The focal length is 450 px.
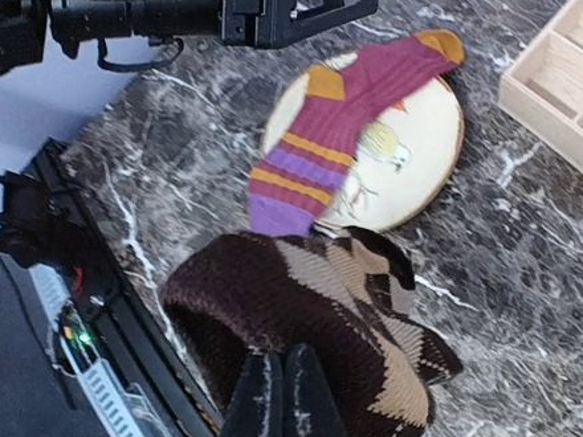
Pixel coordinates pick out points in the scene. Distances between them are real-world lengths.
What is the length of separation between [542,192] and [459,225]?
0.087 metres

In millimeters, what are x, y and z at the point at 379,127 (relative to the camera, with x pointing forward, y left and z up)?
(440, -88, 90)

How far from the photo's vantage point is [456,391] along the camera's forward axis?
1.150 ft

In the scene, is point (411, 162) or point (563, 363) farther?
point (411, 162)

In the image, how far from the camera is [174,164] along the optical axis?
0.529 metres

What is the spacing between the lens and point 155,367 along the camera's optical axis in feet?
1.476

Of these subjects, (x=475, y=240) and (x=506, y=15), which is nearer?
(x=475, y=240)

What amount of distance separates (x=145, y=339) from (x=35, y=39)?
338 mm

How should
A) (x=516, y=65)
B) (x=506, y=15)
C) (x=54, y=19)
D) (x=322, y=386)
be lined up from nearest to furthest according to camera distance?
(x=322, y=386) → (x=54, y=19) → (x=516, y=65) → (x=506, y=15)

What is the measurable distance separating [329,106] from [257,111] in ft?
0.310

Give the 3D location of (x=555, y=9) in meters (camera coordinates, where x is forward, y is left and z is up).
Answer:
(0.423, -0.305, 0.236)

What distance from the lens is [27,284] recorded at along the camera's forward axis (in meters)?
0.555

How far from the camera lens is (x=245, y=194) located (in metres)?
0.481

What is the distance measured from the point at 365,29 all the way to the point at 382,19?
0.084 ft

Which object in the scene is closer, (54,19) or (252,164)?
(54,19)

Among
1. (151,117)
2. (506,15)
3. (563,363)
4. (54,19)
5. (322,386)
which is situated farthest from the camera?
(151,117)

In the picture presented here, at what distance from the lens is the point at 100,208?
21.65 inches

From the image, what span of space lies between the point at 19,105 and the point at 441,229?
591 mm

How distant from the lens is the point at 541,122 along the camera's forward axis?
368mm

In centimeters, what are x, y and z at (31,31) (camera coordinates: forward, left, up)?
(21.9, 15.1, 10.9)

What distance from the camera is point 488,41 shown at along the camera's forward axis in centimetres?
44.1

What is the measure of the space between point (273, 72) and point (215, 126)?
0.314 feet

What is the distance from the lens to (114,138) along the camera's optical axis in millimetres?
582
